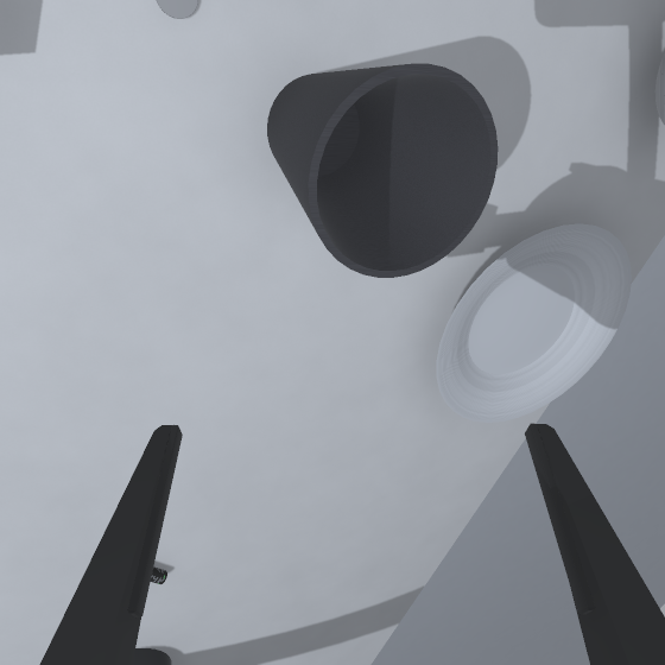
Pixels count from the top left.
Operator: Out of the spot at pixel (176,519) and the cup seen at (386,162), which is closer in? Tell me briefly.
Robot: The cup seen at (386,162), it seems.
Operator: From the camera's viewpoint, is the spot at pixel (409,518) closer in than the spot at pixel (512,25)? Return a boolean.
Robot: false
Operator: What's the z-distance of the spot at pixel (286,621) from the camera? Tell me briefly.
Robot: Approximately 50.1 cm.
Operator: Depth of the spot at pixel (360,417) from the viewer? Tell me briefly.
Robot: Around 38.2 cm.
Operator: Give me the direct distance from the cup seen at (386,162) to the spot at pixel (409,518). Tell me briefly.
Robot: They're about 36.2 cm apart.
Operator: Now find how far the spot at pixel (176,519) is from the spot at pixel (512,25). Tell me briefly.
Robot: Approximately 39.1 cm.
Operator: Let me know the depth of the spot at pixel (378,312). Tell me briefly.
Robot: It's about 33.5 cm away.
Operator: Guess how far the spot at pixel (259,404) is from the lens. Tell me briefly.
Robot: Roughly 34.0 cm from the viewpoint.
